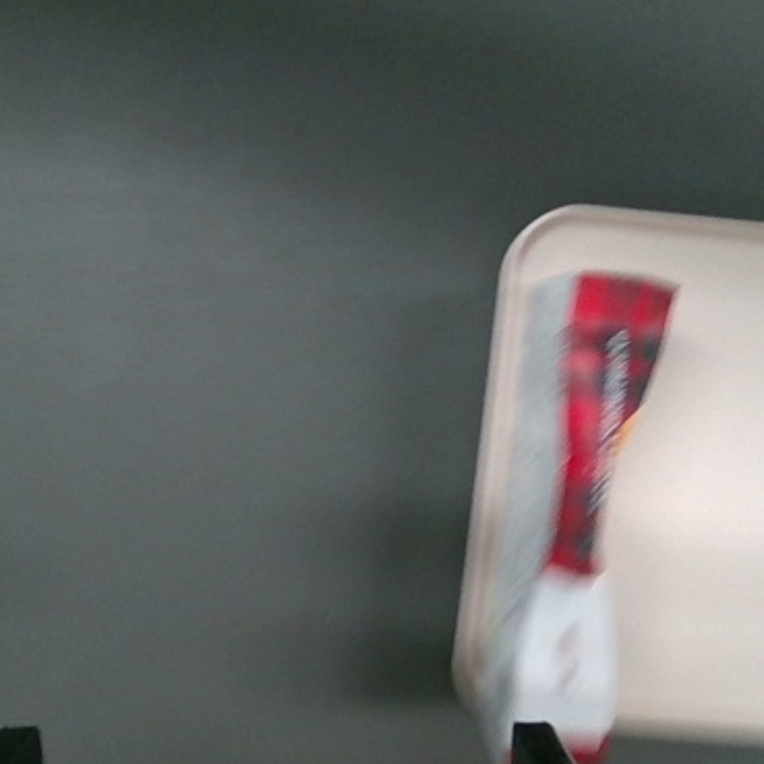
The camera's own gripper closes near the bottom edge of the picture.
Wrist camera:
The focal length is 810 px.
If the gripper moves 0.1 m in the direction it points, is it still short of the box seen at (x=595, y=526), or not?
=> Yes
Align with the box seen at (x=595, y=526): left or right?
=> right
